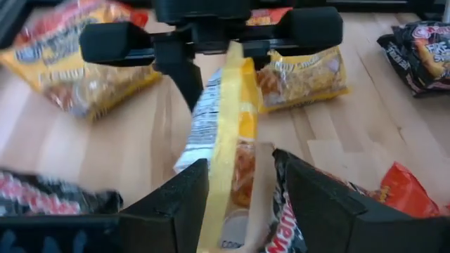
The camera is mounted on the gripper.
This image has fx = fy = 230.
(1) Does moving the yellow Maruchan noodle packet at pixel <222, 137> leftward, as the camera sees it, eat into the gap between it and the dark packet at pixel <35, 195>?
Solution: yes
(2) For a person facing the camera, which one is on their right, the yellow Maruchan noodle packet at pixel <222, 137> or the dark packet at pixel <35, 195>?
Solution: the dark packet
